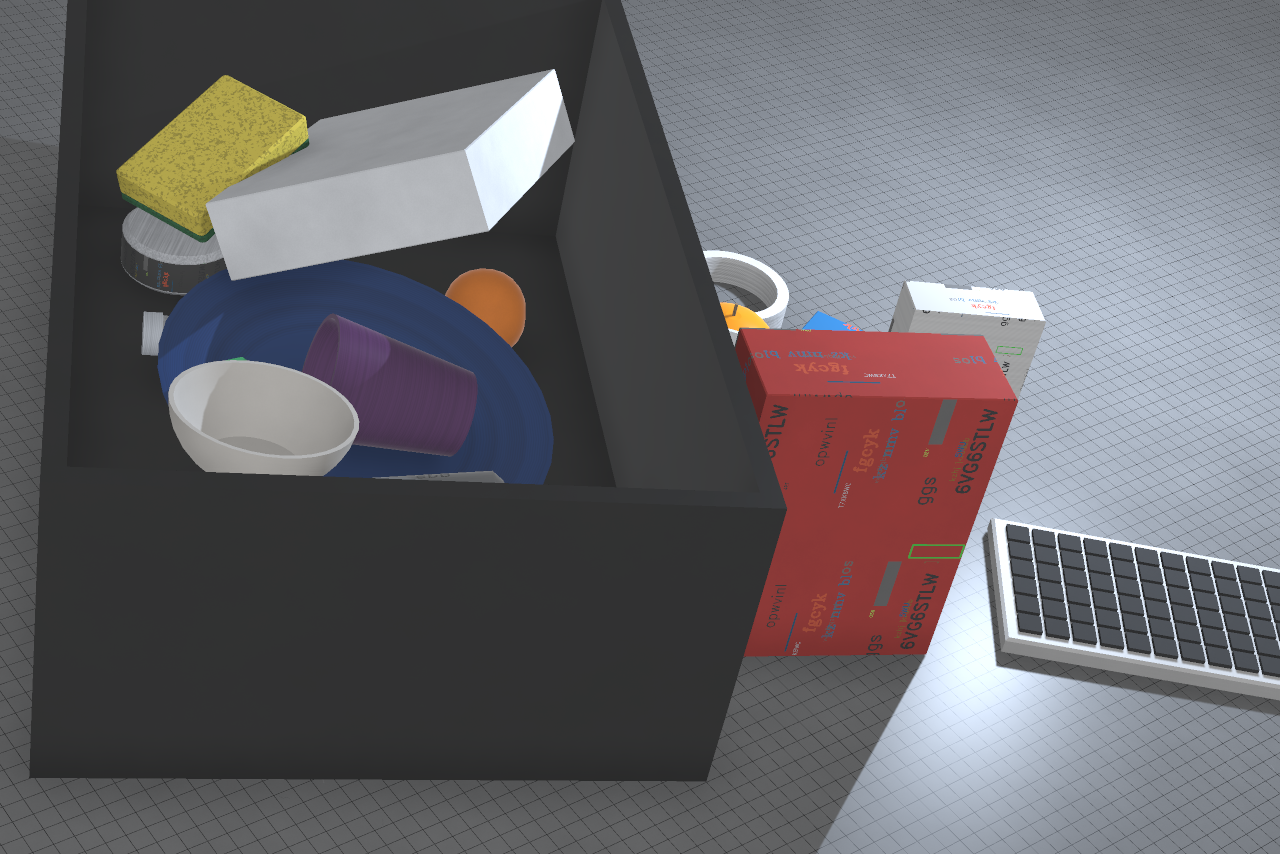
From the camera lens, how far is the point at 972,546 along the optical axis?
5.312 feet

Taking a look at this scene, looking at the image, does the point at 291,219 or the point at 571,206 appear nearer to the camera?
the point at 291,219

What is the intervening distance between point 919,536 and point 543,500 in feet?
1.05

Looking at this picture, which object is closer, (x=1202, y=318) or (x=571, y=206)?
(x=571, y=206)

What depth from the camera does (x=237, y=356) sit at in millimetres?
1477

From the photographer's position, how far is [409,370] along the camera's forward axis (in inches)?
56.12

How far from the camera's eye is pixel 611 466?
160.8 cm

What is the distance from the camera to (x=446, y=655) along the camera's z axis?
4.211 ft

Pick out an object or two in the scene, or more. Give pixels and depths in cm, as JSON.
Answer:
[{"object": "box", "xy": [395, 177], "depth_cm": 143.8}]

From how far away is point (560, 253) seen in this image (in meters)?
1.81

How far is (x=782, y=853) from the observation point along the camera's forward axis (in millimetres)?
1353

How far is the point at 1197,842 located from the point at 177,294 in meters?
0.81

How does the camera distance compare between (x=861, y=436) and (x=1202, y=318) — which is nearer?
(x=861, y=436)

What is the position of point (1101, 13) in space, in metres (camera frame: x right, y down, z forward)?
(0.481, -0.431, 2.364)

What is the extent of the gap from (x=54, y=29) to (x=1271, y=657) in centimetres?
112.6

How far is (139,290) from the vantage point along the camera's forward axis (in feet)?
5.47

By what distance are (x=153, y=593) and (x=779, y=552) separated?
0.41 metres

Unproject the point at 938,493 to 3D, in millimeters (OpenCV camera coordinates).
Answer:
(187, 42, 1424)
